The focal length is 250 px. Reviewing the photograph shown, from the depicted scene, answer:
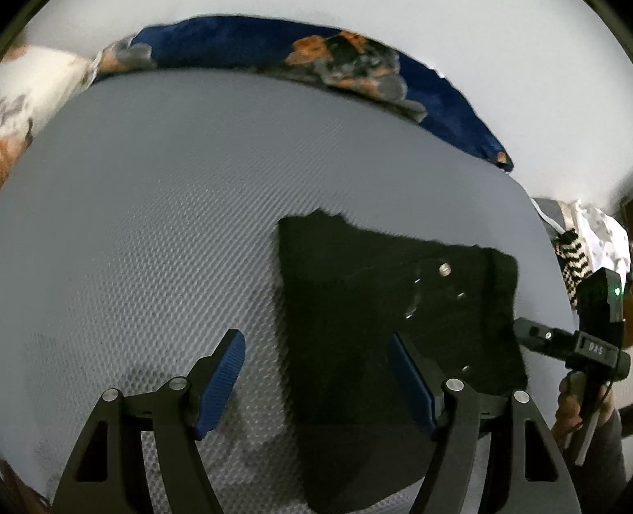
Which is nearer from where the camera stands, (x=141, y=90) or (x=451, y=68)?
(x=141, y=90)

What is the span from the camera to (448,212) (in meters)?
0.348

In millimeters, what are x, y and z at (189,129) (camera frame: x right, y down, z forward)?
(-164, -167, 266)

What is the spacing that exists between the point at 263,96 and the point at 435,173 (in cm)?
31.9

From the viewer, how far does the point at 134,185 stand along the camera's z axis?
211 millimetres

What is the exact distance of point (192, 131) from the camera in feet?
0.873

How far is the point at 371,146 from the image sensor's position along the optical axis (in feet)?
1.161

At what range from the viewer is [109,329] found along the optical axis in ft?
0.477

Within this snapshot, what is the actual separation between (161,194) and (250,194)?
0.095 meters

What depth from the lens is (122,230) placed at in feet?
0.614

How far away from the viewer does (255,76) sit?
1.211 ft

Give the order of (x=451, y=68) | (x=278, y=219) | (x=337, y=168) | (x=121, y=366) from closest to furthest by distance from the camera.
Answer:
(x=121, y=366) → (x=278, y=219) → (x=337, y=168) → (x=451, y=68)

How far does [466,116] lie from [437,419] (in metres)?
0.616

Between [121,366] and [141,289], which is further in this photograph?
[141,289]

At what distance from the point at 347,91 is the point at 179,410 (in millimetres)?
526

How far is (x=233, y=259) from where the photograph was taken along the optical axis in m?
0.211

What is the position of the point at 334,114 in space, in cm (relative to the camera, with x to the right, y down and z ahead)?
(3.0, -23.6, 36.9)

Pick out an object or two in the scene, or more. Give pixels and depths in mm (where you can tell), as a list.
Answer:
- blue patterned blanket (249, 40)
- grey textured mattress (143, 203): 206 mm
